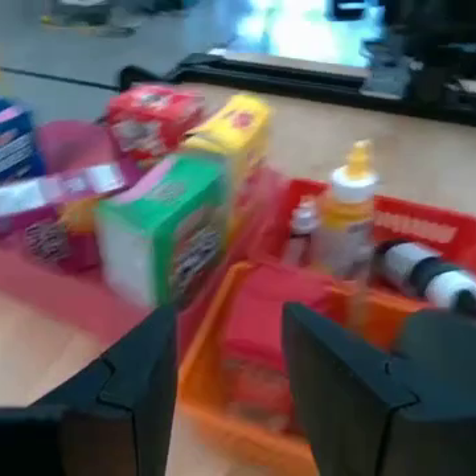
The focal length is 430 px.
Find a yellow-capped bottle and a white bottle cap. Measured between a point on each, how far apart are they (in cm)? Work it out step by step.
Yellow-capped bottle: pixel (347, 213), depth ≈ 29.4 cm
White bottle cap: pixel (352, 177), depth ≈ 28.7 cm
Difference in the image plane ≈ 2.4 cm
Depth difference = 29.4 - 28.7 = 0.7 cm
Straight-line distance = √(difference in the image plane² + depth difference²) = √(2.4² + 0.7²) = 2.5 cm
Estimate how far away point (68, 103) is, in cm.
273.2
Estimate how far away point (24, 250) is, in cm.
32.1
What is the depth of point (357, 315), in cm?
25.2
